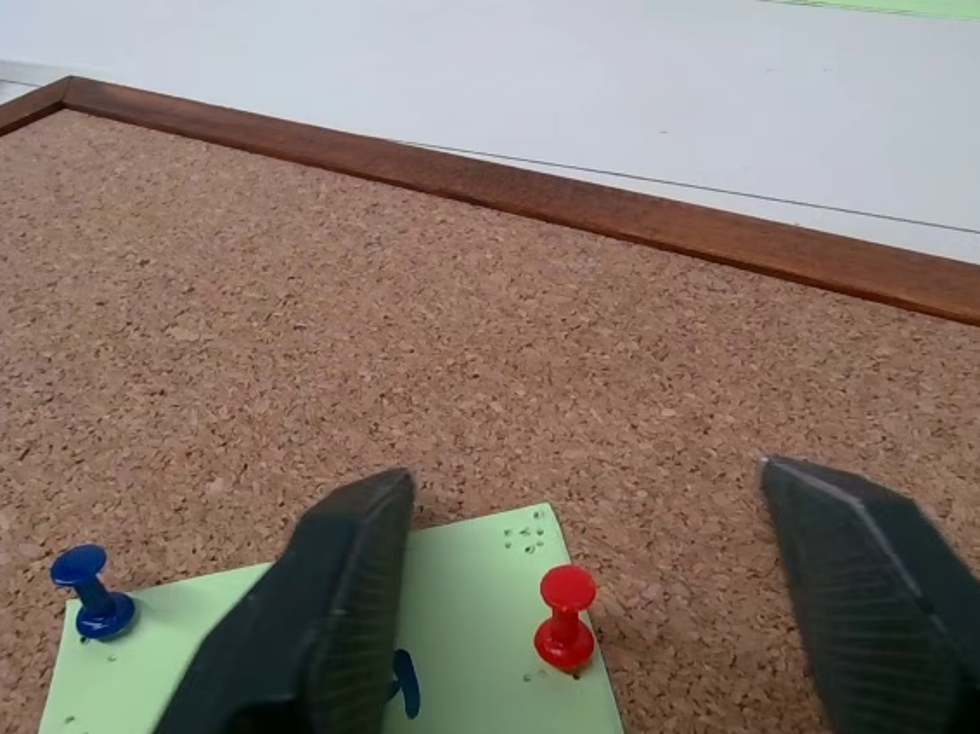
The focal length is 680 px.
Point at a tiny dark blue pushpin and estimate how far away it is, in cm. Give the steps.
Pixel: (106, 615)
Opposite edges: (71, 547), (116, 637)
Apparent span = √((116 - 71)² + (637 - 547)²) = 101 px
Actual span ≈ 1.5 cm
Depth = focal length × actual span / apparent span = 680 × 1.5 / 101 = 10.1 cm
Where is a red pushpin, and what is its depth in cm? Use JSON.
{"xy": [563, 639], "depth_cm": 8.8}
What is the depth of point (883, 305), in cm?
13.8
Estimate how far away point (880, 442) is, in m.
0.11
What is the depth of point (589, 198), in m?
0.17
